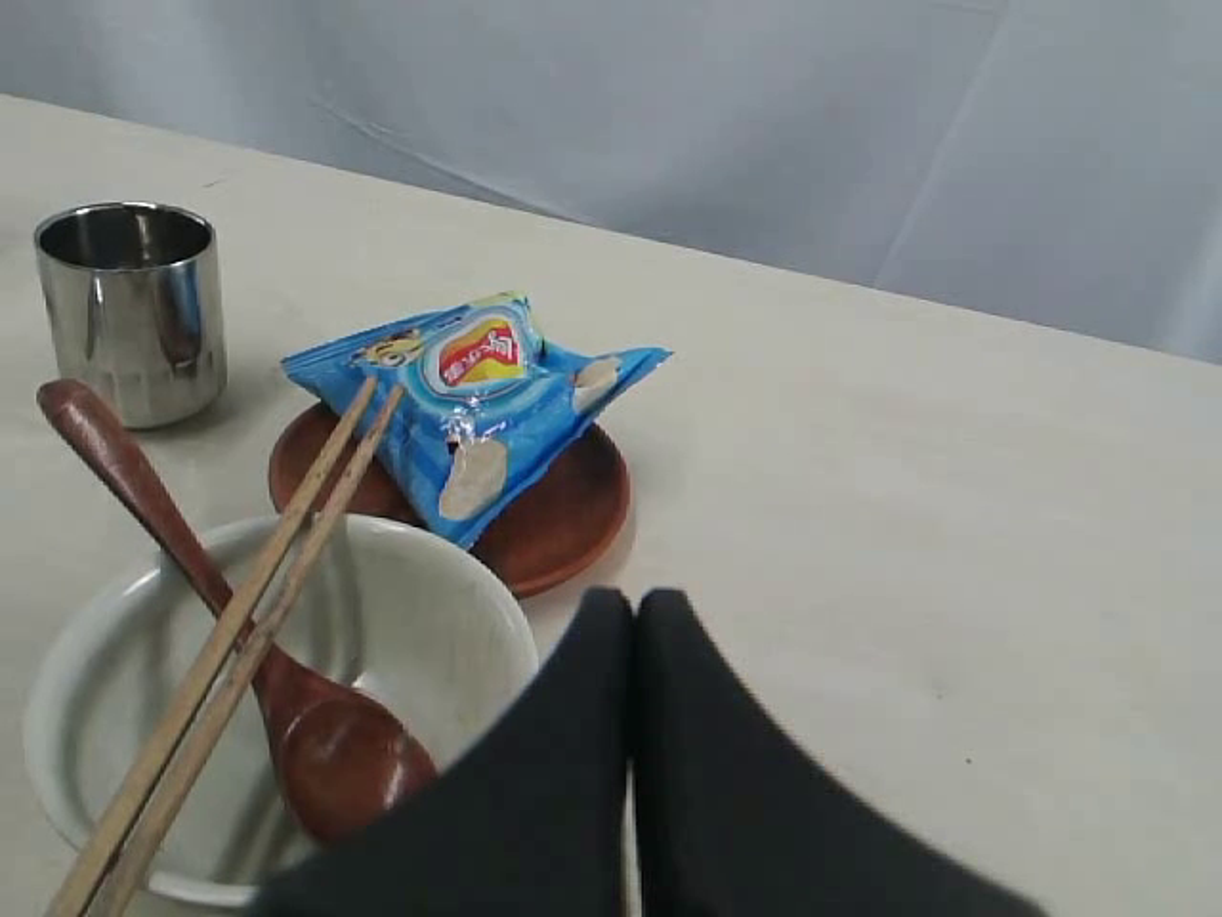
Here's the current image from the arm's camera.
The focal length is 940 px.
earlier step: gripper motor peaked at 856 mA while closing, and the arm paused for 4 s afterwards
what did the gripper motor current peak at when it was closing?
it peaked at 856 mA.
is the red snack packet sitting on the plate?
yes, but the packet is blue
Along the viewing direction, how far away is the steel cup located at (132,312)?
about 382 millimeters
How long is the steel cup located at (132,312), as best you can tell?
about 98 millimeters
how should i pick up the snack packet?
pinch it gently by a sealed edge so you don't crush what's inside.
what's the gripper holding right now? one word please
nothing
